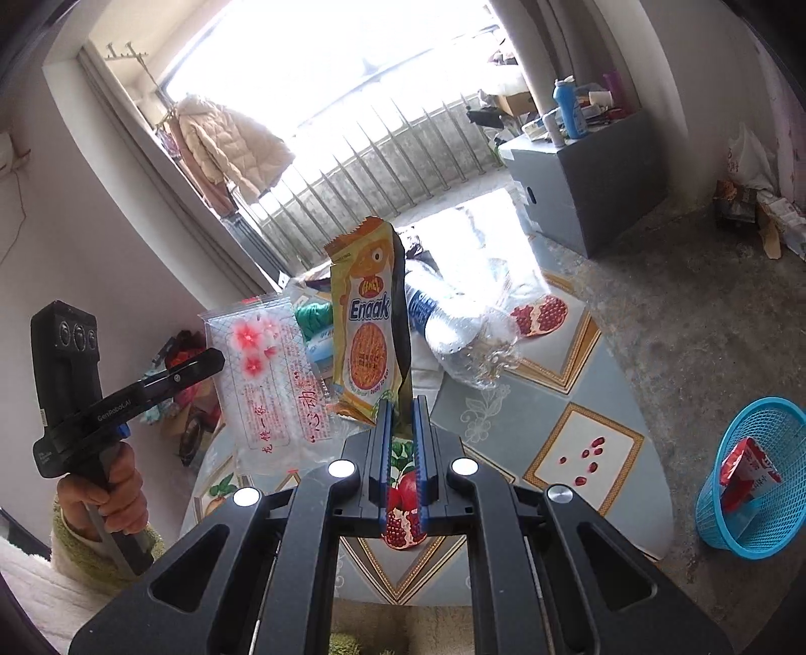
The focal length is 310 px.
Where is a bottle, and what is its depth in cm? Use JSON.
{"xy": [471, 337], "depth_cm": 23.0}
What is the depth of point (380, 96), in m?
1.745
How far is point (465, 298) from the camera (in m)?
0.260
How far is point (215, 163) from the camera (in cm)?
145.9
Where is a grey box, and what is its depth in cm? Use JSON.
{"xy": [589, 189], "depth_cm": 78.2}
